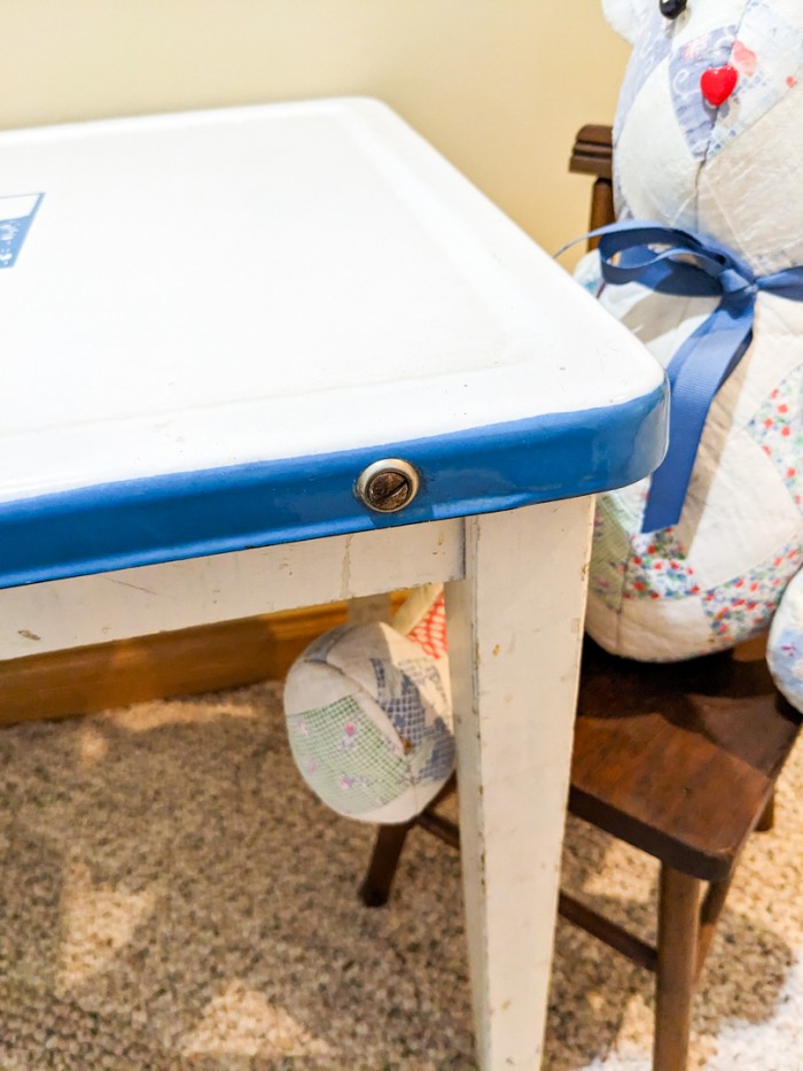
Say the depth of the white painted table leg at (515, 755). I need it in cm. Answer: approximately 56.2 cm
Find the real distance, not the image one, between the white painted table leg at (515, 755) and the ribbon tail at (694, 405). I need it in cm. Answer: approximately 15.8 cm
I'm trying to figure out if the ribbon tail at (694, 405) or the round metal fastener at (388, 484) is closer to the camera. Which? Answer: the round metal fastener
How far from the camera would you say pixel (363, 726) is (cm)? Answer: approximately 64.2 cm
Taking depth into account, what's the distance between the round metal fastener at (388, 484) and pixel (280, 300) (cm)? Answer: approximately 11.2 cm
Which is nearer to us in this shot, pixel (313, 64) or pixel (154, 607)? Answer: pixel (154, 607)
